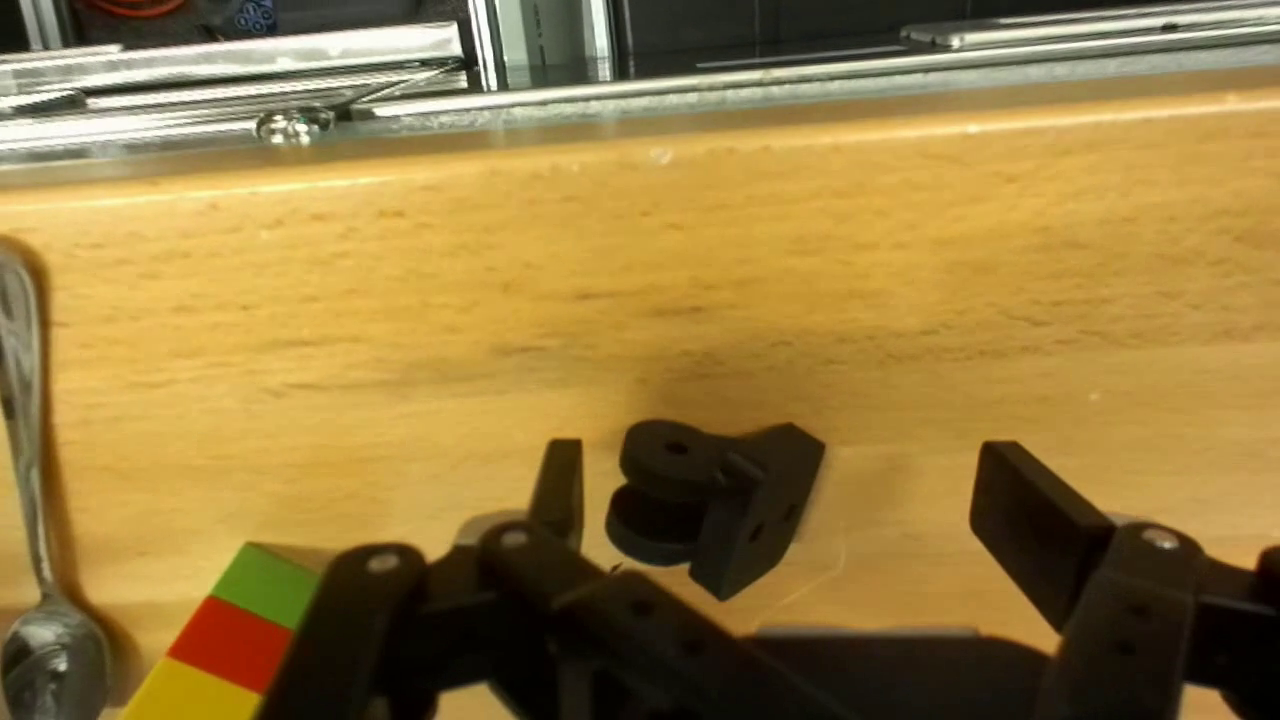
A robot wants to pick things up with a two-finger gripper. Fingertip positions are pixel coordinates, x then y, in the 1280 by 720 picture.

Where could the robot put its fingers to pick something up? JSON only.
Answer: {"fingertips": [[571, 459], [846, 506]]}

